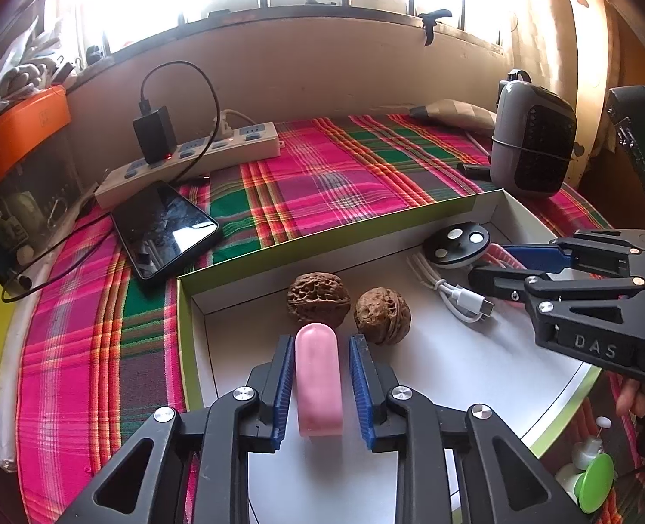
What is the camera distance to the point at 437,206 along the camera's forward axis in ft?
0.524

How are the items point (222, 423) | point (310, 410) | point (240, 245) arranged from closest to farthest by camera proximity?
point (222, 423) → point (310, 410) → point (240, 245)

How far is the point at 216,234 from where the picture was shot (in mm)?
189

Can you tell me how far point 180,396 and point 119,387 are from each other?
0.154 feet

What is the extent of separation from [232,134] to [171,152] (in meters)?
0.082

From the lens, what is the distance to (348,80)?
394mm

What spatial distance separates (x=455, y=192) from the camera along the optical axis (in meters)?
0.236

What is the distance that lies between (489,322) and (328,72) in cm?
44.7

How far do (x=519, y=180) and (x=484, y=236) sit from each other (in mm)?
140

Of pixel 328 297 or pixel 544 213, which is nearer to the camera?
pixel 328 297

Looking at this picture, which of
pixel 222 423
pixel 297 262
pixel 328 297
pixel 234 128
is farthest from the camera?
pixel 234 128

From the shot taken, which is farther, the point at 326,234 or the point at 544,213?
the point at 544,213

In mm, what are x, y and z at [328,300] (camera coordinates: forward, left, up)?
(122, -3, -18)

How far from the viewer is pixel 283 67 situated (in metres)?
0.351

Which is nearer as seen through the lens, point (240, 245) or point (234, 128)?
point (240, 245)

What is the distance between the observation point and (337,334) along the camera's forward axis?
13.6 centimetres

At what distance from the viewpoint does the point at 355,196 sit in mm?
226

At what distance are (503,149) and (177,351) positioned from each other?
12.77 inches

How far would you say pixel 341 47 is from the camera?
349 mm

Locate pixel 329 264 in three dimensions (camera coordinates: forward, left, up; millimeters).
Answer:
(155, -4, -1)

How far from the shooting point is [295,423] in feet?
0.341

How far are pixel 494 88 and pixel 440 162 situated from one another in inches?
17.87

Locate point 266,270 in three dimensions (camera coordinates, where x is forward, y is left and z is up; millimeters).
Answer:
(141, 30, -4)
